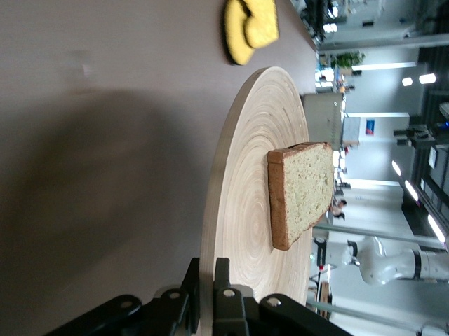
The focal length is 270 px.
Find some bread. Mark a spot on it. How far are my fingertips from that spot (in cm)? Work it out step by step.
Where the fingertips would meet: at (209, 273), depth: about 16.4 cm
Bread: at (302, 189), depth: about 32.6 cm
Ahead = object depth - fingertip depth = 32.6 - 16.4 = 16.2 cm
Right of the fingertips: about 10.1 cm
Down from the fingertips: about -4.0 cm
Distance = sqrt(ahead^2 + right^2 + down^2) = sqrt(16.2^2 + 10.1^2 + (-4.0)^2) = 19.5 cm
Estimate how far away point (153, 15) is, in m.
0.268
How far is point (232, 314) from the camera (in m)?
0.099
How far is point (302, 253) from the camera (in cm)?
36.7
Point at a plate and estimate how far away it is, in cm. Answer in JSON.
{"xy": [246, 182], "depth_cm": 25.7}
